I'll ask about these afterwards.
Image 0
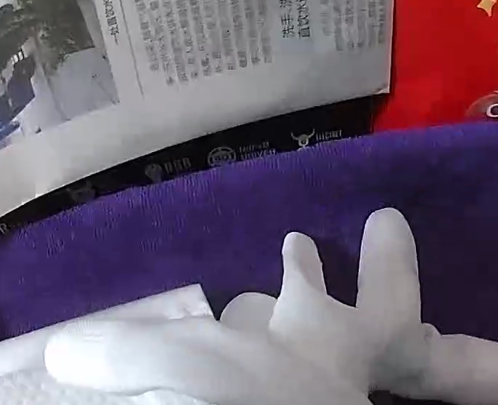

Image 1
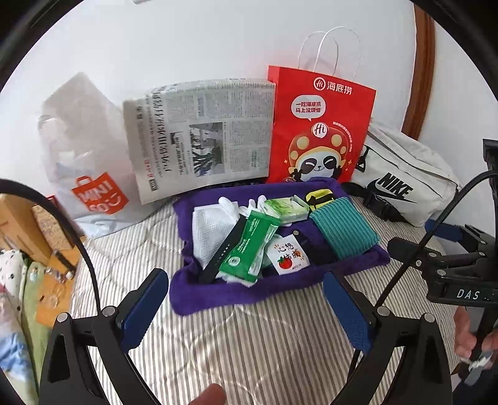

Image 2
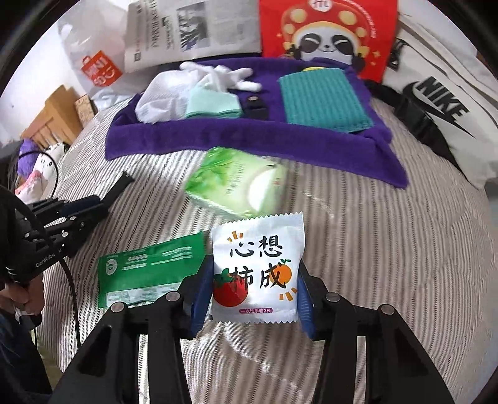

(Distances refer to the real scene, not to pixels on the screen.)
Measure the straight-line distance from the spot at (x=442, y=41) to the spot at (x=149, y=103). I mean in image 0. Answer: 103 mm
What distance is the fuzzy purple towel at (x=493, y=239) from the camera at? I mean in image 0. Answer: 145 mm
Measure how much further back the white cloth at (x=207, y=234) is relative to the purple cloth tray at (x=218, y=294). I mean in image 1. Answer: 61 mm
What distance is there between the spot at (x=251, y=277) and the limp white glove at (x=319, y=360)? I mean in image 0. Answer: 56 mm
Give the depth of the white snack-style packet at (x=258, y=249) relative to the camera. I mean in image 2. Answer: 108 mm
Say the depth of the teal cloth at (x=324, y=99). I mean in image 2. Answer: 169 mm
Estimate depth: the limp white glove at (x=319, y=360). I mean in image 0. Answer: 98 mm
